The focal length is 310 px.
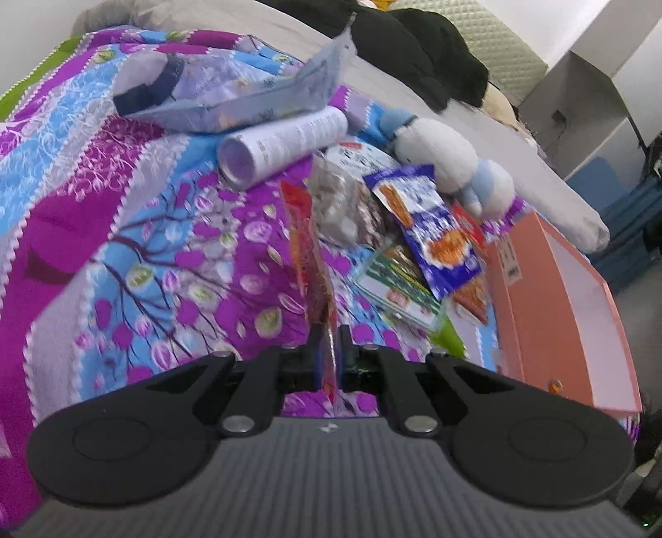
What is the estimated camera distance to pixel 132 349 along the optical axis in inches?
6.93

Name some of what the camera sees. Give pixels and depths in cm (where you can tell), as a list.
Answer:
- bed quilt (124,232): 18.0 cm
- thin red-orange wrapper (308,248)

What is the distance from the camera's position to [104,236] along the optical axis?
20.4 cm

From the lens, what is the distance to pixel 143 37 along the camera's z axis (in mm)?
339

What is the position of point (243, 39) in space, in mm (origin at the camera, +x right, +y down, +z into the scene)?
(-141, -361, 398)

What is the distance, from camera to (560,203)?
77.8 centimetres

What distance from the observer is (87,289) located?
5.63 inches

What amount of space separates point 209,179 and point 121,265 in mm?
149

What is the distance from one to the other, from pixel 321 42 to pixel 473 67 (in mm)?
498

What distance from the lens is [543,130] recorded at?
177.2 centimetres

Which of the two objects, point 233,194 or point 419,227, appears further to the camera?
point 419,227

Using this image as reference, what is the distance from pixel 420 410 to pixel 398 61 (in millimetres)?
742

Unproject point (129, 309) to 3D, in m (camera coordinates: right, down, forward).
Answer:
(-0.142, 0.036, 0.184)

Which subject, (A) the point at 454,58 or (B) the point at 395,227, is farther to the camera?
(A) the point at 454,58

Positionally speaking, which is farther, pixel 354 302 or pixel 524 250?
pixel 524 250

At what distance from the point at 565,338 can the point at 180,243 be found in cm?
41.0

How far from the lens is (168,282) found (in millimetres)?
212

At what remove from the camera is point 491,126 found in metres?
0.818
